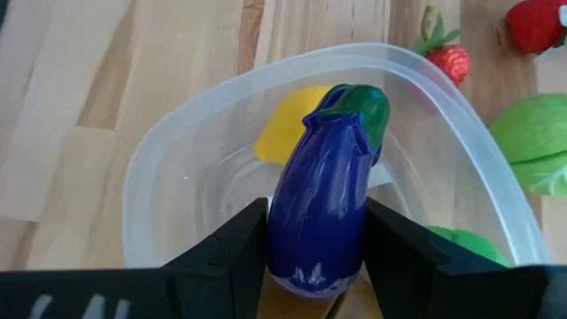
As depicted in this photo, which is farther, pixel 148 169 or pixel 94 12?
pixel 94 12

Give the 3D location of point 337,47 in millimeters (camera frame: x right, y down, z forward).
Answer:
(32, -74, 186)

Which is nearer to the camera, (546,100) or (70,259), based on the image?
(546,100)

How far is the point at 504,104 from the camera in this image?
16.6 cm

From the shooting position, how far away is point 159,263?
0.17 meters

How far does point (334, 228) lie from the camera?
0.275ft

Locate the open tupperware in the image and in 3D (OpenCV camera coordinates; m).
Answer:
(159, 168), at (-0.084, 0.005, 0.186)

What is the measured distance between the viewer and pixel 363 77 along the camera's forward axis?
0.18 metres

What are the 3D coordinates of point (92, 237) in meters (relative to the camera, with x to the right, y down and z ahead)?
(-0.126, 0.049, 0.183)

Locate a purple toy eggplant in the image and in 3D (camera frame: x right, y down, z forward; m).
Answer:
(323, 217), at (0.010, 0.016, 0.083)

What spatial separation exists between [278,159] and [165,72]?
0.375 ft

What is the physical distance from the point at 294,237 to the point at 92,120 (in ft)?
0.62

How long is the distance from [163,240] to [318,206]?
0.13 metres

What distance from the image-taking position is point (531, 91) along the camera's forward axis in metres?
0.17

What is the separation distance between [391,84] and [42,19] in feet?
0.89

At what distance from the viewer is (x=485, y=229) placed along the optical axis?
154mm

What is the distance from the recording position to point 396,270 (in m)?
0.07

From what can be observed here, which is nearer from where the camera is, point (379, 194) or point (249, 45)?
point (379, 194)

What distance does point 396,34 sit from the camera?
184mm
